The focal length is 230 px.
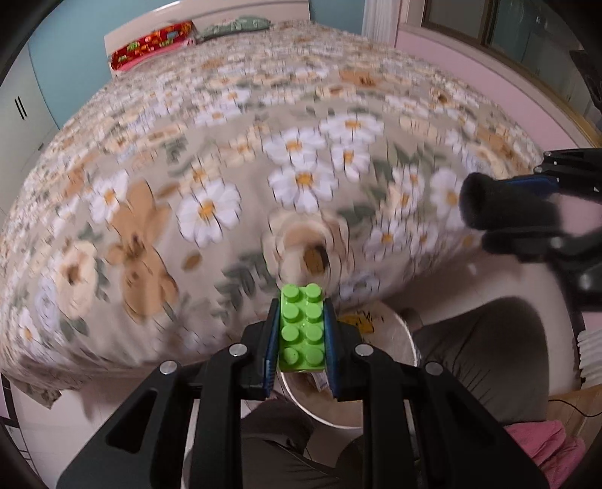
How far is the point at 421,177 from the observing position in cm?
22.3

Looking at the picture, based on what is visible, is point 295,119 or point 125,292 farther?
point 295,119

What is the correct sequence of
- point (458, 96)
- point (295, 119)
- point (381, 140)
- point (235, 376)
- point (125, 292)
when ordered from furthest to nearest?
point (458, 96) > point (295, 119) > point (381, 140) > point (125, 292) > point (235, 376)

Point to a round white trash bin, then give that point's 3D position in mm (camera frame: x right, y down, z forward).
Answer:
[408,340], at (195, 169, 376)

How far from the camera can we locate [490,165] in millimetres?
257

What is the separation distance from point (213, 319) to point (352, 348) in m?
0.154

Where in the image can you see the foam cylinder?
(500, 207)

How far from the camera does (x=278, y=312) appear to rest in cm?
10.8

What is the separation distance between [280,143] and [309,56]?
501 mm

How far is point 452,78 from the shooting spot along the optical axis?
1.589 feet

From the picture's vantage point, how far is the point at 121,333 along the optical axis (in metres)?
0.169

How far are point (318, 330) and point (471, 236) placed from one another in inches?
10.62

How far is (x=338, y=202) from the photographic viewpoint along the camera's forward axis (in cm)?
20.7

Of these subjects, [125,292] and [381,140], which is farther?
[381,140]

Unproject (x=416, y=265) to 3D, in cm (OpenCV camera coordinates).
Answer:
(13.1, 1.8, 24.6)

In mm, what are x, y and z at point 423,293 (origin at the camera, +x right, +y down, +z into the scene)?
(400, 143, 686)

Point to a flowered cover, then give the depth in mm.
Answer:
(225, 150), 240 mm

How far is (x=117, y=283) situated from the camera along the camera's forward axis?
17.5 cm

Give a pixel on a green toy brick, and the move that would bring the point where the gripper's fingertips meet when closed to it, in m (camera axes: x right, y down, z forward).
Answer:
(301, 327), offset (-0.001, 0.000, -0.030)

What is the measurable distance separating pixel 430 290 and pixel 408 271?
1.807 feet

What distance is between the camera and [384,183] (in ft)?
0.716
